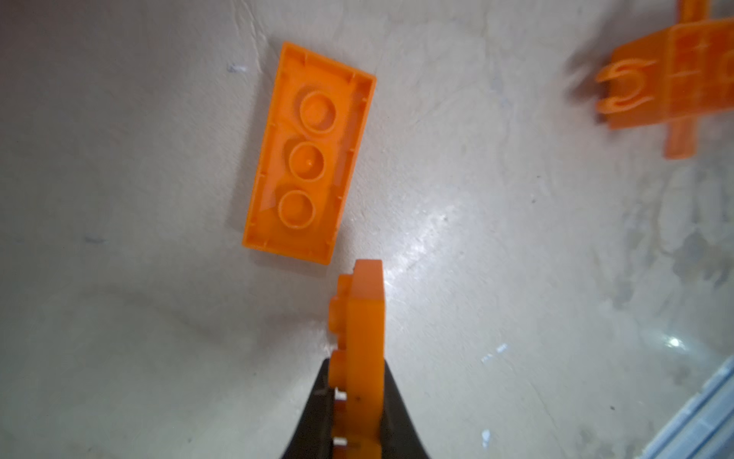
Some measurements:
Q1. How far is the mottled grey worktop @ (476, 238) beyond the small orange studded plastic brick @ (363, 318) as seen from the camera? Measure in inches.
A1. 2.2 inches

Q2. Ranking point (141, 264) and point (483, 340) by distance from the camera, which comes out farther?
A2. Point (483, 340)

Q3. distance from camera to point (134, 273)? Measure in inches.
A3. 3.8 inches

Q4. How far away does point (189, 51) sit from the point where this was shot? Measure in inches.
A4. 3.5 inches

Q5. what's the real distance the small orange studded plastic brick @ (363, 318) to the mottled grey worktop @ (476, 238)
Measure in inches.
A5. 3.1 inches

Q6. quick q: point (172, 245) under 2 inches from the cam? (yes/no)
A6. No

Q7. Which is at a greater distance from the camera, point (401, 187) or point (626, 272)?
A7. Point (626, 272)

